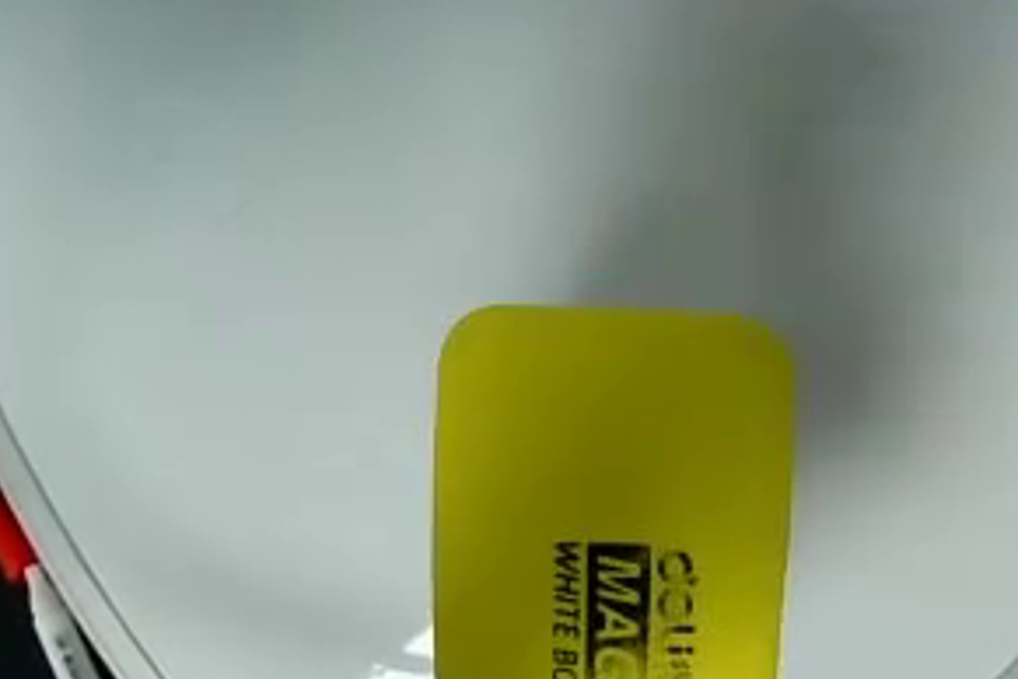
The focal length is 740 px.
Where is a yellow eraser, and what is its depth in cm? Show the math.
Pixel: (606, 439)
Endpoints: (439, 654), (774, 654)
Size in the image = 774 - 439 = 335 px
True size: about 4.4 cm
Depth = focal length * true size / size in the image = 740 * 4.4 / 335 = 9.7 cm
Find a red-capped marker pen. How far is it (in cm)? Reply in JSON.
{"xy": [1, 533], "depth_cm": 19.4}
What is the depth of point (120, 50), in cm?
19.5
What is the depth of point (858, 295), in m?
0.20
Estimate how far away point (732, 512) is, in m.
0.09
